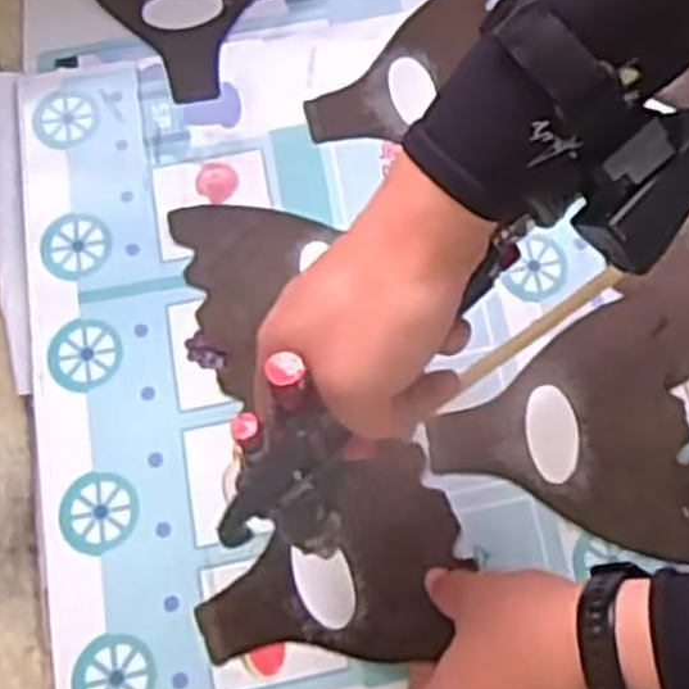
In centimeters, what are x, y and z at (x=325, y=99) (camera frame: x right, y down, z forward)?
(-1.2, -15.1, 58.5)

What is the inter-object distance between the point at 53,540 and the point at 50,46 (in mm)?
291

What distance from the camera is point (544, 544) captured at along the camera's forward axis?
1.777 ft

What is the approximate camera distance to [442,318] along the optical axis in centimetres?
36.5

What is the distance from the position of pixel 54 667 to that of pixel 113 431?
112 millimetres

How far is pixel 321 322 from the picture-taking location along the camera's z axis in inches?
14.66

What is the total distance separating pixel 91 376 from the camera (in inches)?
21.85

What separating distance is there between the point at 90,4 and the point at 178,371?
0.802ft

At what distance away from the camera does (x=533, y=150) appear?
34.8cm

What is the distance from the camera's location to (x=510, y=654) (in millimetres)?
423

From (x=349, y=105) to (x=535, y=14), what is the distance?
10.52 inches

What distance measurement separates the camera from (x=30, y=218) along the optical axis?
57.0 centimetres

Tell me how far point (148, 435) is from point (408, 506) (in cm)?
14.3

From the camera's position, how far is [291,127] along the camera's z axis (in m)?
0.59

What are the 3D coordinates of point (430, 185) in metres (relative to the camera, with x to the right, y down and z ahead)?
(0.032, -0.059, 0.356)

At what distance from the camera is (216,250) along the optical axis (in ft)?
1.86

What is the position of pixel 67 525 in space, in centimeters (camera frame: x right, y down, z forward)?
(-14.1, 8.7, 54.0)
